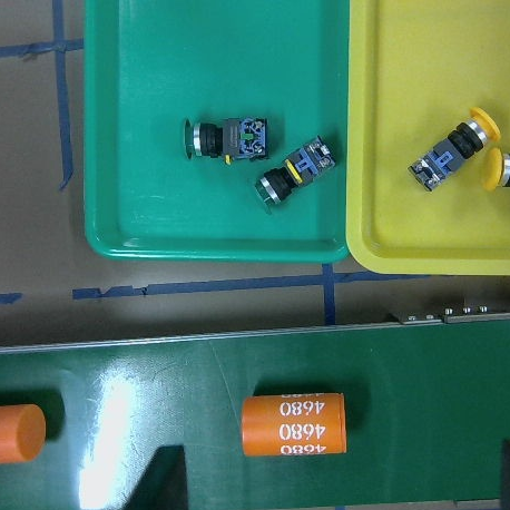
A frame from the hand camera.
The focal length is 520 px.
Query: how much distance between gripper fingers and the green tray located at (167, 61)
Measure in cm. Digits only.
Result: 43.6
